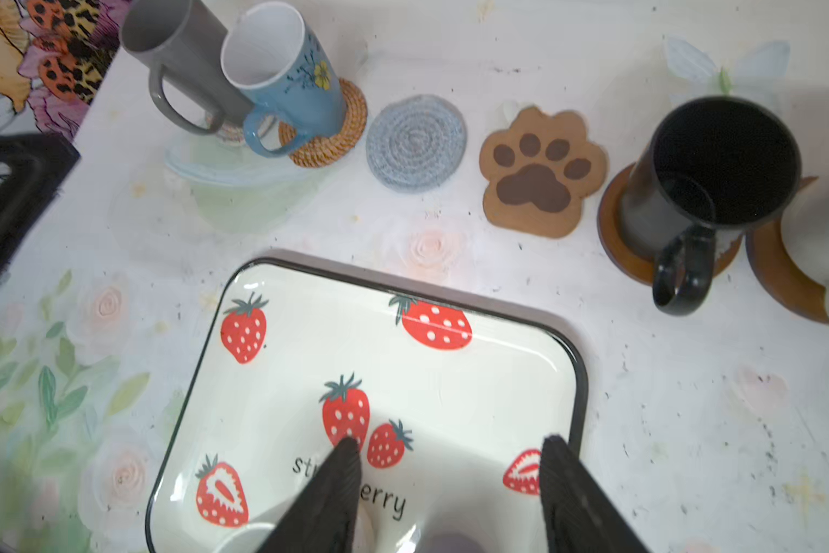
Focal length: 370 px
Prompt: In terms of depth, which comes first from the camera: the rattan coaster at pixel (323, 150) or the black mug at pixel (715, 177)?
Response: Pretty sure it's the black mug.

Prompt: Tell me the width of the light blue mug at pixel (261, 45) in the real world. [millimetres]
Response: Just about 79 millimetres.

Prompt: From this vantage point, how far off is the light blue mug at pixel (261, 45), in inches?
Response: I'd say 13.7 inches.

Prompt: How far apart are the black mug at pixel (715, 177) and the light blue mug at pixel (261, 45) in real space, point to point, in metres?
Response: ~0.411 metres

